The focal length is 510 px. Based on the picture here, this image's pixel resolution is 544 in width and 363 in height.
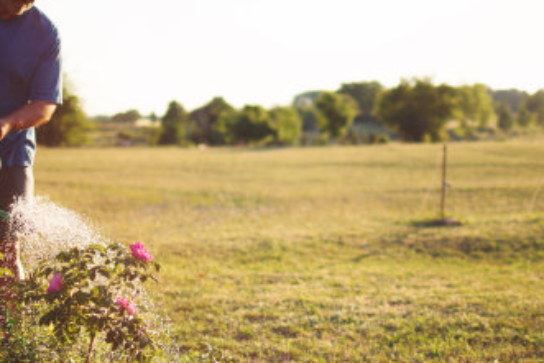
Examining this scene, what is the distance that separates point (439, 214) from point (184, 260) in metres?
7.47

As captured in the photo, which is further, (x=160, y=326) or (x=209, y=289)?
(x=209, y=289)

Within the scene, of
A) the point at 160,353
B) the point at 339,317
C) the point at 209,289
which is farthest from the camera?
the point at 209,289

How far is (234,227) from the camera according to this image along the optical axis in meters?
12.0

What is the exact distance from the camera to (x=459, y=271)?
7.67 metres

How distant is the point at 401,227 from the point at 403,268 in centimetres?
342

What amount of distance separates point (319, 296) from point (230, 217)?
7614 millimetres

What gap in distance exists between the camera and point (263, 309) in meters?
5.80

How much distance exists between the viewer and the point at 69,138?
4759 cm

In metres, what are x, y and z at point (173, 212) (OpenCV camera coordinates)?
(-2.76, 0.89, 14.33)

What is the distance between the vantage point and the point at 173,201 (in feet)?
55.3

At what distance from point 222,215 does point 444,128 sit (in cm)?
6001

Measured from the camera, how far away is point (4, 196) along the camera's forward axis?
339 cm

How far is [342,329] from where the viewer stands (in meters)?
5.17

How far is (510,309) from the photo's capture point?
5.71 meters

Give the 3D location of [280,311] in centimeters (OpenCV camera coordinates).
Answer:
(10, 148, 574)

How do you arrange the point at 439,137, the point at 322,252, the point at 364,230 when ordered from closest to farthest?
the point at 322,252 < the point at 364,230 < the point at 439,137

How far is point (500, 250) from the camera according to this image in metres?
8.82

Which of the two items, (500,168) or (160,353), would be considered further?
(500,168)

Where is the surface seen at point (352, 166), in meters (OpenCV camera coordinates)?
(5.07, -0.90, 31.40)

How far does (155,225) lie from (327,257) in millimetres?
4710

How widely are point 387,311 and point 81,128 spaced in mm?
47972

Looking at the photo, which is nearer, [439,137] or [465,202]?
[465,202]
